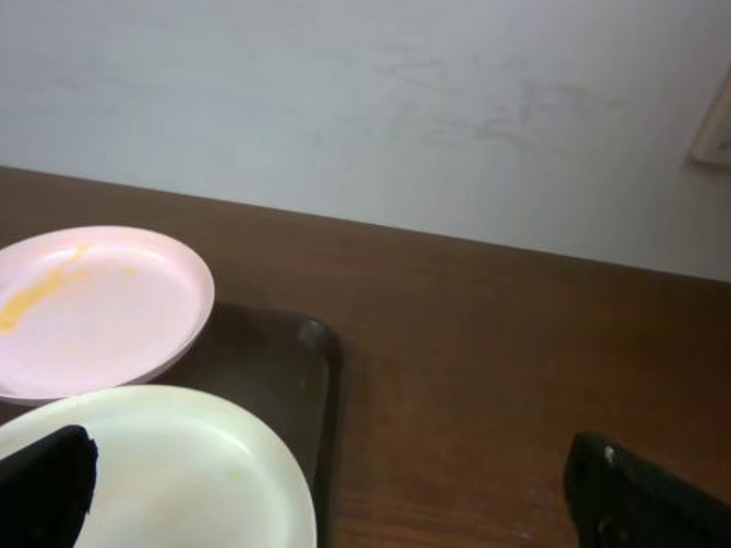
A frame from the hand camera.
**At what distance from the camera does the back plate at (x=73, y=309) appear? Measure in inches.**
14.3

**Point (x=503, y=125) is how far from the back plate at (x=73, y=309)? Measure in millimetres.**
469

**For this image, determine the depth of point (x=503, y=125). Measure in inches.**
22.2

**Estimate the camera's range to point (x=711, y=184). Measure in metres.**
0.587

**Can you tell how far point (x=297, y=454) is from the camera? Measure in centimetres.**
29.8

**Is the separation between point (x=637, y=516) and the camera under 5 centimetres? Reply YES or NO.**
NO

